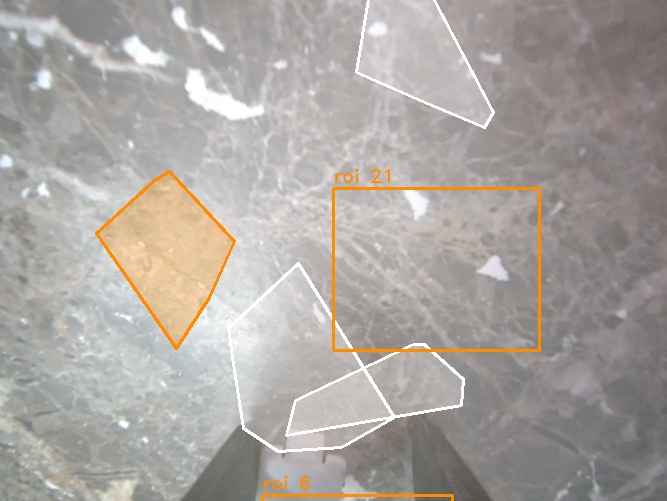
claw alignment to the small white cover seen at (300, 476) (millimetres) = 8 to the left, then 3 down
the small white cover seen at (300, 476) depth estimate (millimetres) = 89
